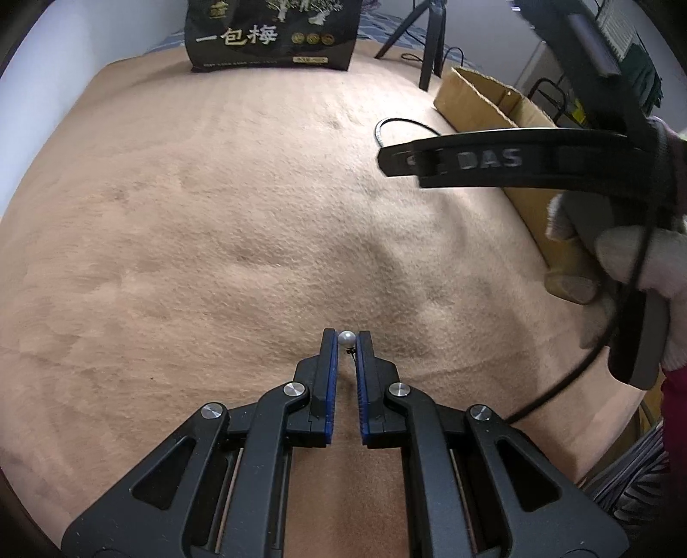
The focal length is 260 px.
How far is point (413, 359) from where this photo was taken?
0.135m

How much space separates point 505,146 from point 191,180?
0.619 feet

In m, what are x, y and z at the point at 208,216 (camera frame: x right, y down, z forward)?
(-0.086, -0.034, 0.150)

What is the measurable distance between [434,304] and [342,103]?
0.725 ft

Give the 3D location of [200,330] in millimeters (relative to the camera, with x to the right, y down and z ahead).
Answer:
(-75, 31, 121)

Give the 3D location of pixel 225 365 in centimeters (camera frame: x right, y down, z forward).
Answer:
(-6.0, 4.7, 11.7)

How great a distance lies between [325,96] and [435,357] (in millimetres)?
267

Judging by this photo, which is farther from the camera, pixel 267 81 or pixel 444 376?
pixel 267 81

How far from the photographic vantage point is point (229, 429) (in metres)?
0.061

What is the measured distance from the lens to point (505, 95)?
0.270 m

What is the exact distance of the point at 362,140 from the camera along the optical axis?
8.23 inches

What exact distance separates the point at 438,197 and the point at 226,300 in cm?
16.6

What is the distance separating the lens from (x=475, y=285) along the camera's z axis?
0.534ft

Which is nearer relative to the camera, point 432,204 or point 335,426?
point 335,426

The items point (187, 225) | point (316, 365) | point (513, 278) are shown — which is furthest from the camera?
point (513, 278)

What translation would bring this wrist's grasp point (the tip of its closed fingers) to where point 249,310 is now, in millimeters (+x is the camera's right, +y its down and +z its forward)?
(-50, -14, 1)

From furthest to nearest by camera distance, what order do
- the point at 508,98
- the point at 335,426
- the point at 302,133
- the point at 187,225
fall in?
the point at 508,98, the point at 302,133, the point at 187,225, the point at 335,426

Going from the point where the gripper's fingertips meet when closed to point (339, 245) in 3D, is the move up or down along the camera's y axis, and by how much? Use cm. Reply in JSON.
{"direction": "up", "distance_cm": 5.0}

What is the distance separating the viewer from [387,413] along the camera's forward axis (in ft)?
0.231

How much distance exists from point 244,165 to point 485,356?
0.690 feet

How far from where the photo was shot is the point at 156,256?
5.18 inches

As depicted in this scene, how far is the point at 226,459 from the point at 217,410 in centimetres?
1.6

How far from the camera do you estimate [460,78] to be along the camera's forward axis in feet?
0.685

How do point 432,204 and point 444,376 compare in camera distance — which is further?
point 432,204

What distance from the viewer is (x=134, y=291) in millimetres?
119

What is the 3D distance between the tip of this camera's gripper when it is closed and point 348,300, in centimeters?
2.3

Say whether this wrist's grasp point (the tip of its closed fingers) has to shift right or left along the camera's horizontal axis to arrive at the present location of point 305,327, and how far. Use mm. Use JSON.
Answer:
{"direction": "left", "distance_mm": 20}
